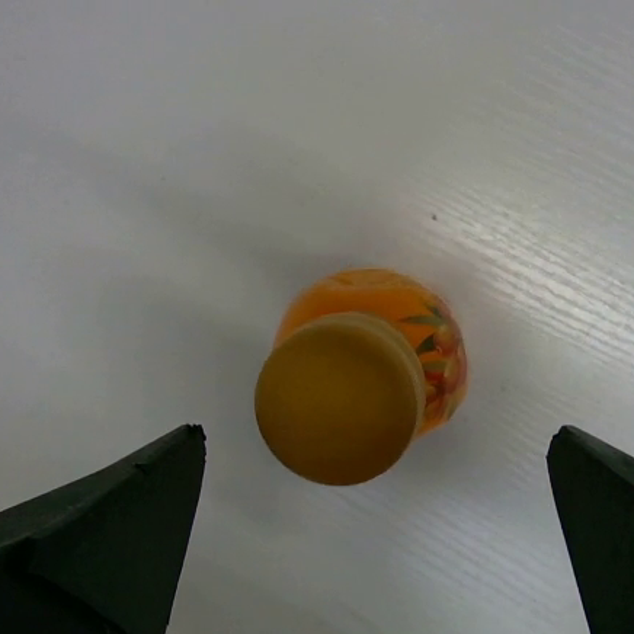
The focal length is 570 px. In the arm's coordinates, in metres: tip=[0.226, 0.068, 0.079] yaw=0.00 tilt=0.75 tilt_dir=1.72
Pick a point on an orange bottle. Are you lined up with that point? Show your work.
Orange bottle: at (364, 374)
Going straight down, the gripper lands at: (375, 439)
Error right in the image ≈ 0.000 m
Error up in the image ≈ 0.020 m
Image right, in the arm's axes = (cos(yaw), sin(yaw)) = (cos(0.00), sin(0.00)) = (1.000, 0.000)
Image up, in the arm's axes = (-sin(yaw), cos(yaw)) = (0.000, 1.000)
Move = error right × image right + error up × image up = 0.000 × (1.000, 0.000) + 0.020 × (0.000, 1.000) = (0.000, 0.020) m
Goal = tip + move = (0.226, 0.068) + (0.000, 0.020) = (0.226, 0.088) m
Distance to move = √(0.000² + 0.020²) = 0.02000 m
Lined up (within 0.02 m)? 0.02000 ≥ 0.02, so no
